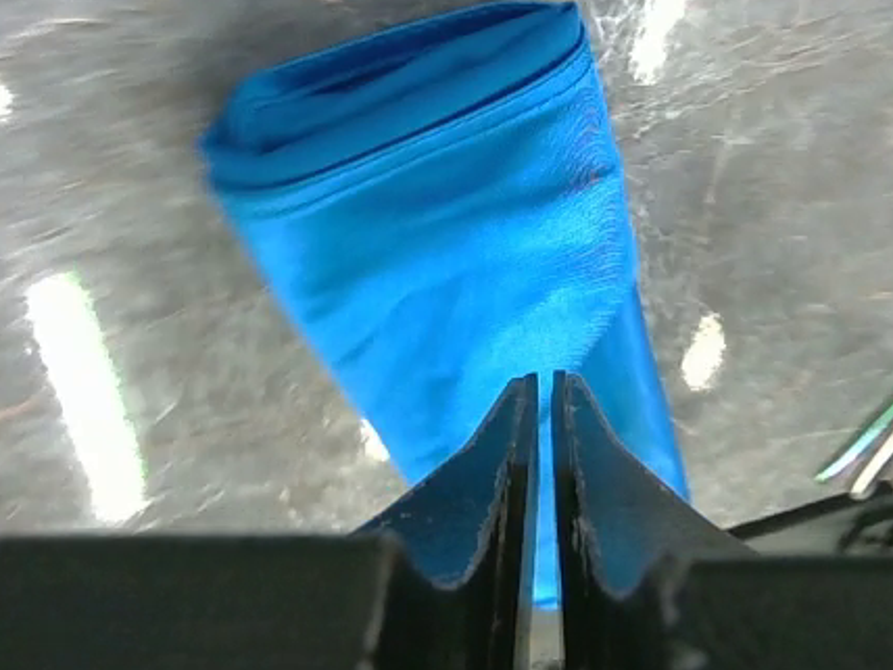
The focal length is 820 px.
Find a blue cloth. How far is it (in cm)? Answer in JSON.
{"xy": [418, 180], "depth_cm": 17.0}
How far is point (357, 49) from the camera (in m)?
0.166
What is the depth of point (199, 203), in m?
0.182
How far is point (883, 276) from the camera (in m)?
0.318
